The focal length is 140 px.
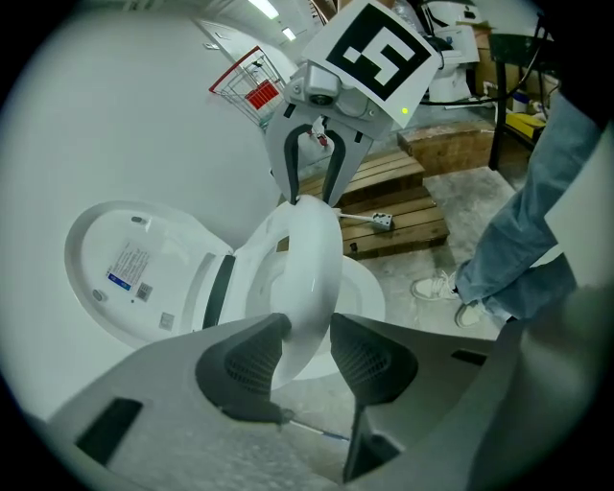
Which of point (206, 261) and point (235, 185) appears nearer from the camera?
point (206, 261)

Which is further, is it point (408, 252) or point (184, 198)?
point (408, 252)

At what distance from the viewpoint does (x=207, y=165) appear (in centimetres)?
64.7

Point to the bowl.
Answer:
(369, 287)

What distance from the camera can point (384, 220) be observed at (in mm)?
658

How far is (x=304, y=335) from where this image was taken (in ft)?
0.324

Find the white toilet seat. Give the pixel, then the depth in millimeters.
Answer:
(312, 279), 105 millimeters

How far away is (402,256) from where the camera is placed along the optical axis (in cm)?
65.7

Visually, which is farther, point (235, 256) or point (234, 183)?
point (234, 183)

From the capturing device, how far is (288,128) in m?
0.113

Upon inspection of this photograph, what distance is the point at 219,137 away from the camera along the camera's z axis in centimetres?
71.7

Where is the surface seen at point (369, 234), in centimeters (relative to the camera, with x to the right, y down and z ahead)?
(32.1, -4.4, 71.2)

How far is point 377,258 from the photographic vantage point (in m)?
0.719

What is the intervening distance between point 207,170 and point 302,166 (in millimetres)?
687

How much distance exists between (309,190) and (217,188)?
1.995 ft

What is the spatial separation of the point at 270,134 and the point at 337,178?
0.262 feet

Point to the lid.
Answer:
(133, 268)

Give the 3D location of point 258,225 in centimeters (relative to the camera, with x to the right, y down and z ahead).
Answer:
(-31.6, -11.2, 91.3)

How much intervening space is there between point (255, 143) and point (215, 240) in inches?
38.14

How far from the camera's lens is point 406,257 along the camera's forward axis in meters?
0.645
